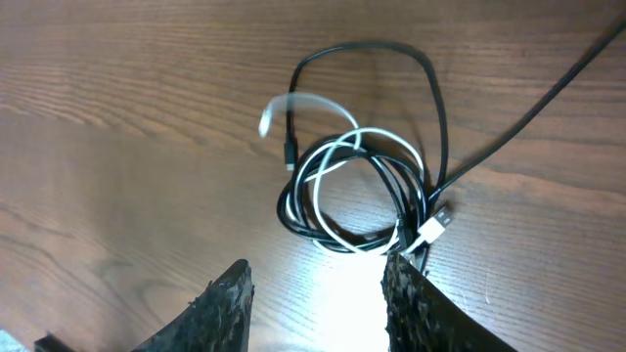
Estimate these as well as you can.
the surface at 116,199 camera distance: 44.3 centimeters
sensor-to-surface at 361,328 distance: 29.3 centimeters
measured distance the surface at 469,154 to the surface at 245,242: 23.7 centimeters
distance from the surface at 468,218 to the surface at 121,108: 43.3 centimeters
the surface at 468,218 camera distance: 24.6 centimeters
